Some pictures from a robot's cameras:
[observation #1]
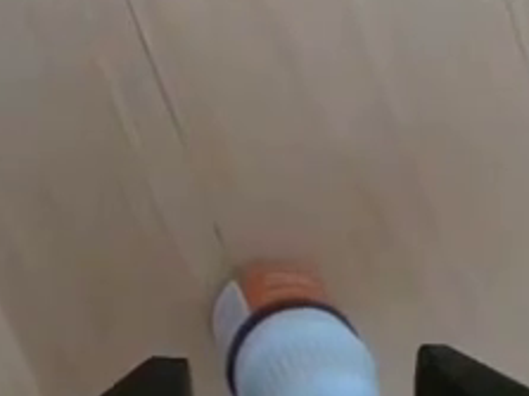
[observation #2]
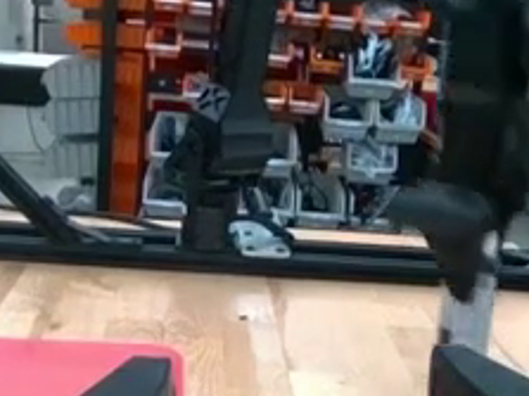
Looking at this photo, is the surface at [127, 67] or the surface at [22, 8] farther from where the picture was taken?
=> The surface at [22, 8].
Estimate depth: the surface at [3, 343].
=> About 41.4 cm.
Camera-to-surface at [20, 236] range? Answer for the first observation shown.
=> About 12.2 cm.
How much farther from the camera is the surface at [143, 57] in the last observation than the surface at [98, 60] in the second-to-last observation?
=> 217.9 cm.
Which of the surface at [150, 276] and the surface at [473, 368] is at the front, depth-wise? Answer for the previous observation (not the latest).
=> The surface at [473, 368].
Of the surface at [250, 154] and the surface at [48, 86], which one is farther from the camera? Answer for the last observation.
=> The surface at [48, 86].
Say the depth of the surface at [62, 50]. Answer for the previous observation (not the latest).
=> About 11.8 cm.
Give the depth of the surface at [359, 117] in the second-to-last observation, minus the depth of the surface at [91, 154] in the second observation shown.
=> -235.6 cm.
